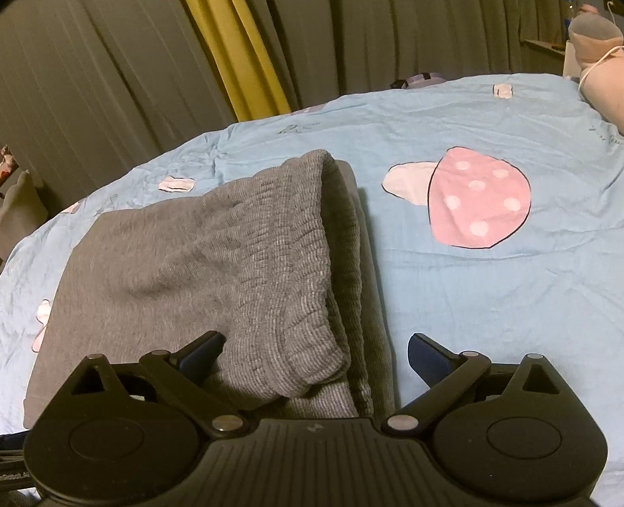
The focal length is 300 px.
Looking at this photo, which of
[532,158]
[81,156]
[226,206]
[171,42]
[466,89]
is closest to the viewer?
[226,206]

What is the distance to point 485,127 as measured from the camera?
283 mm

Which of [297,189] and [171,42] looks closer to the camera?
[297,189]

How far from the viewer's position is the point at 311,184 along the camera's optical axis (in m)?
0.152

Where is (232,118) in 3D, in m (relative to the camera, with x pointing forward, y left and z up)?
(1.095, 0.323, 0.548)

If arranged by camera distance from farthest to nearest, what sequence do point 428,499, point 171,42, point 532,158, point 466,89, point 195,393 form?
point 171,42 > point 466,89 > point 532,158 > point 195,393 > point 428,499

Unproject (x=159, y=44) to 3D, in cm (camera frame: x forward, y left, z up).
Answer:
(83.4, 59.1, 82.1)

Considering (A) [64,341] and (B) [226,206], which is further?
(A) [64,341]

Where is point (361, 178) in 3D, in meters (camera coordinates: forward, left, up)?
(0.284, -0.049, 0.074)

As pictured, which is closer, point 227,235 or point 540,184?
point 227,235

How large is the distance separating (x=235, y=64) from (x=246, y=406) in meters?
1.122

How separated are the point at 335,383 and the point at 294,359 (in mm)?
18

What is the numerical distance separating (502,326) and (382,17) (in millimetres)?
1116

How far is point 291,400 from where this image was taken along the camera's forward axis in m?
0.098

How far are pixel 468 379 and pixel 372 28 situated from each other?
116.3 cm

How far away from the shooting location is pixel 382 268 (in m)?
0.212

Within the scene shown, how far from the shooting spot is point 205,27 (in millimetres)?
801

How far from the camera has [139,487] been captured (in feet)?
0.105

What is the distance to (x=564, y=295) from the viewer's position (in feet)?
0.475

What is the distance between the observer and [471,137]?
0.276m

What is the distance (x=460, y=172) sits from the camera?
24.6cm

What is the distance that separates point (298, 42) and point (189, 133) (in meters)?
0.589

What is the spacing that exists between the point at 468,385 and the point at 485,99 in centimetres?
42.4
